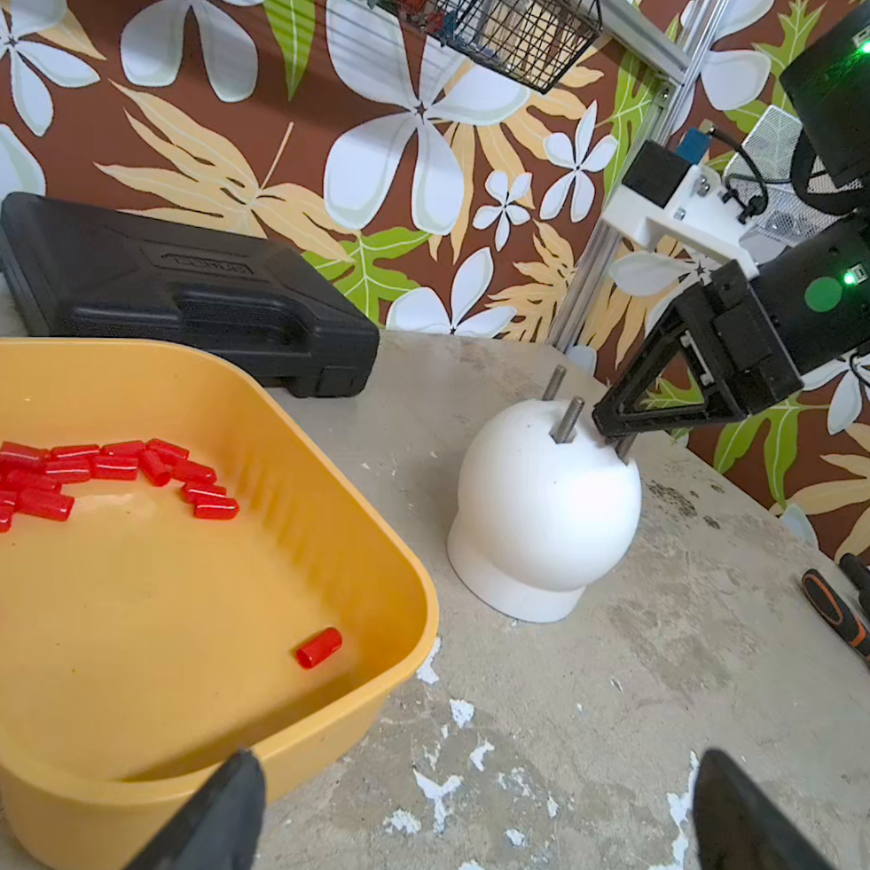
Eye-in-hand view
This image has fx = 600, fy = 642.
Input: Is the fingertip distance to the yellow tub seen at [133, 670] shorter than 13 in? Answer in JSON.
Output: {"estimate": true}
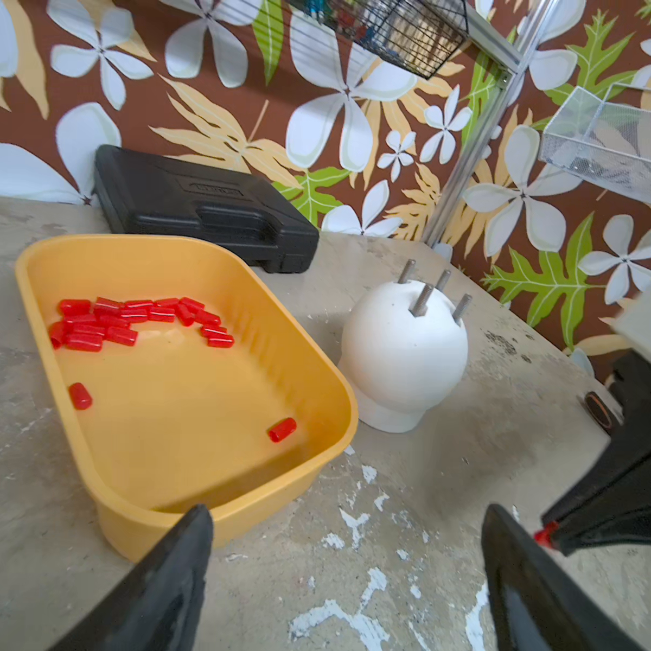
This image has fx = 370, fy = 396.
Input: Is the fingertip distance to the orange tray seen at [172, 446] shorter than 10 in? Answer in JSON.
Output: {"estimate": true}
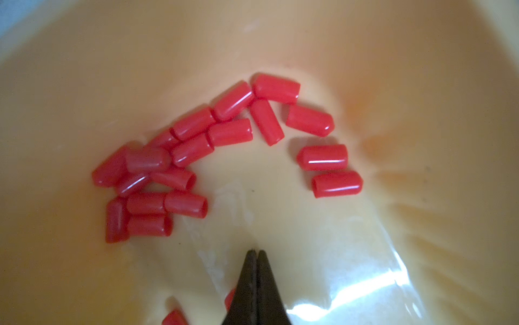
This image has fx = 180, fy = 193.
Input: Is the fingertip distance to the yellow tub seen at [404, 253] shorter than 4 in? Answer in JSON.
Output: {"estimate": true}
